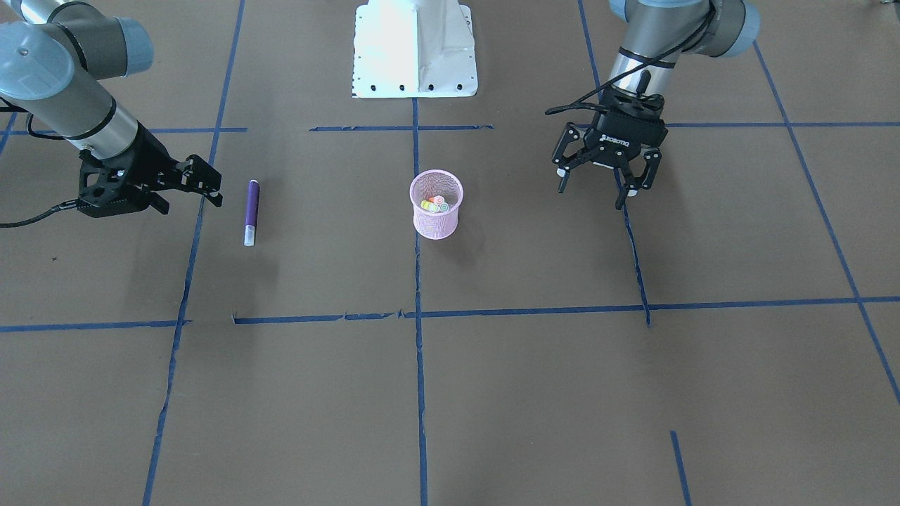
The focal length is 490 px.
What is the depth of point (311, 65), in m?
1.055
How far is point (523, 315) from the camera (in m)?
0.844
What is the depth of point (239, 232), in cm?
88.2
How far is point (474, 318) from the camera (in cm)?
83.7
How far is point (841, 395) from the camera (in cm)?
81.2
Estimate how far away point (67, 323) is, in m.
0.807
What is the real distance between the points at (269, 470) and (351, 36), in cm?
89.1
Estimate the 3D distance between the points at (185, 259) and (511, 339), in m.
0.586
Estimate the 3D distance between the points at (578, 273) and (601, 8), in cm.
69.2
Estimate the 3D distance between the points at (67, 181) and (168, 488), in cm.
60.6
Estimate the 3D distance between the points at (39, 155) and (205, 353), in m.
0.539
